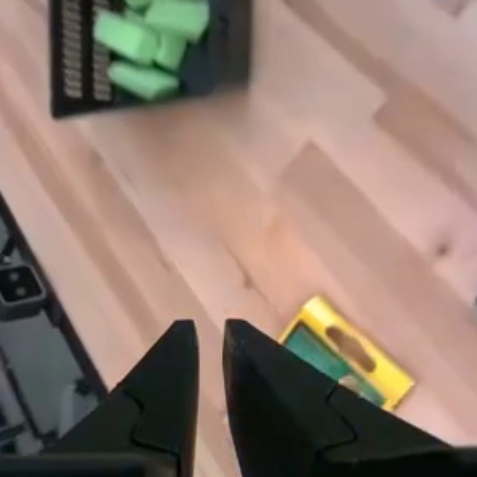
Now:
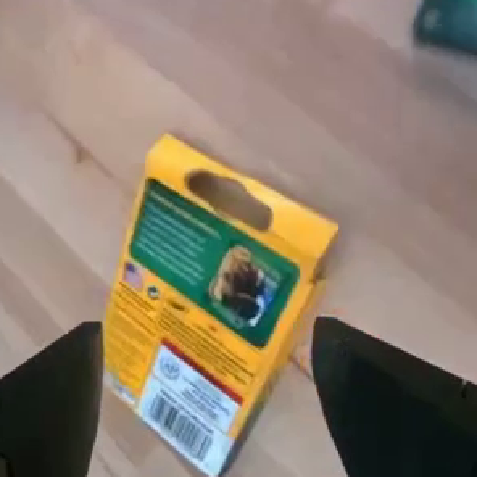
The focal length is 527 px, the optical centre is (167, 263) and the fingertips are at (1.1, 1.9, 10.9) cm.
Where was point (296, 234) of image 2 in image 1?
[388, 379]
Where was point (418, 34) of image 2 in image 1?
out of view
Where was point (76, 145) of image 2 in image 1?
[246, 276]
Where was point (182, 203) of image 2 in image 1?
[319, 340]
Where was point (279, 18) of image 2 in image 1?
[402, 261]
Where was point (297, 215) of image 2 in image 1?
[391, 370]
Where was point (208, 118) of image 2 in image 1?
[347, 298]
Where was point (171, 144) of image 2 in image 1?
[320, 304]
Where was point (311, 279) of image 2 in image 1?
[393, 406]
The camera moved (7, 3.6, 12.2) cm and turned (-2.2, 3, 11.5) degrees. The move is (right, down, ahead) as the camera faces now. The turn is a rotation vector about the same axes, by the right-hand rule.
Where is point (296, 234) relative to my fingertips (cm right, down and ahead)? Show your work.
Match in image 1: (388, 379)
Lens distortion: small
Corrected for the turn = (388, 379) rotated by (2.2, -3, -11.5) degrees = (371, 314)
Shift in y = 314 - 234 = 80 px
Pixels from centre = 314 - 263 = 51 px
Depth = (focal length * move down - pixels from centre * move ahead) / shift = (527 * 3.6 - 51 * 12.2) / 80 = (1897.2 - 622.2) / 80 = 1275 / 80 = 15.9 cm
Right of the camera = (x - centre x) * depth / focal length = (296 - 167) * 15.9 / 527 = 3.9 cm
Down from the camera = (y - centre y) * depth / focal length = (234 - 263) * 15.9 / 527 = -0.9 cm
Offset = (right, down, depth) - fingertips = (3.9, -0.9, 15.9) - (1.1, 1.9, 10.9) = (2.8, -2.8, 5.0) cm
Between the fingers? no
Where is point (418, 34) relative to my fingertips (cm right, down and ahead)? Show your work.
Match in image 1: out of view, so can't triangulate
Depth ~ 12.3 cm
Right of the camera = (x - centre x) * depth / focal length = (418 - 167) * 12.3 / 527 = 5.9 cm
Down from the camera = (y - centre y) * depth / focal length = (34 - 263) * 12.3 / 527 = -5.3 cm
Offset = (right, down, depth) - fingertips = (5.9, -5.3, 12.3) - (1.1, 1.9, 10.9) = (4.8, -7.2, 1.4) cm
Between the fingers? no
